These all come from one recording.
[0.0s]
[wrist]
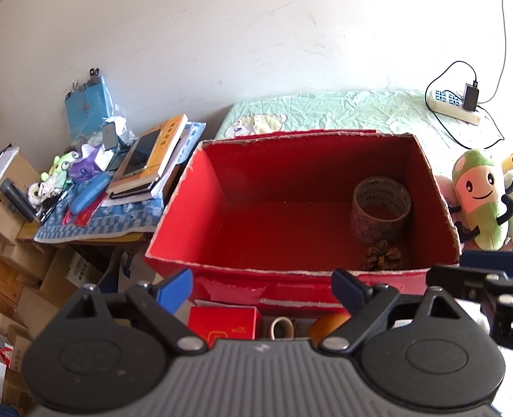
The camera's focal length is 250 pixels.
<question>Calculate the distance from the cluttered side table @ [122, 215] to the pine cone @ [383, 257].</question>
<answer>~50.6 cm</answer>
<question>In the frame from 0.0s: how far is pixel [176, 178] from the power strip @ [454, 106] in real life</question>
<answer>~72.7 cm</answer>
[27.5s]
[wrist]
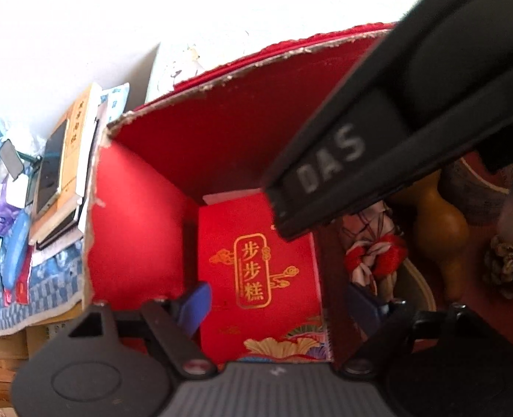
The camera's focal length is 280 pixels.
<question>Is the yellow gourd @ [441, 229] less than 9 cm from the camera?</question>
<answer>no</answer>
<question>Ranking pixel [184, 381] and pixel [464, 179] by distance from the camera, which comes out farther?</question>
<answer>pixel [464, 179]</answer>
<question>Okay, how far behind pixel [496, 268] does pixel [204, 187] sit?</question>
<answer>~9.0 cm</answer>
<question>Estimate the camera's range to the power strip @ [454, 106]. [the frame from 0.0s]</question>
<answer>~43.4 cm</answer>
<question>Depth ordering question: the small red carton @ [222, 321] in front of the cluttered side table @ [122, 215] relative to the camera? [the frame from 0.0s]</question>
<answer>yes</answer>
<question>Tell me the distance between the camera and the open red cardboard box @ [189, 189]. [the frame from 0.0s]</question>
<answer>~30.0 cm</answer>
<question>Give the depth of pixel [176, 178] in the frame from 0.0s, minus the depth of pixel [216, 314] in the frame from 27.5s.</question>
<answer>40.8 cm</answer>
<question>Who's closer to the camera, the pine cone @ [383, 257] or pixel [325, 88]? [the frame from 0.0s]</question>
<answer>the pine cone @ [383, 257]</answer>
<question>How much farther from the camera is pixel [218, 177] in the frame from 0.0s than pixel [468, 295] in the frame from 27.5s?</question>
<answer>22.8 cm</answer>
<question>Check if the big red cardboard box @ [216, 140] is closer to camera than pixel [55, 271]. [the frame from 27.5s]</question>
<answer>yes</answer>
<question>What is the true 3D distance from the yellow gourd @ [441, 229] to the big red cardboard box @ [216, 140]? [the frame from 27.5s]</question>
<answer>~15.3 cm</answer>
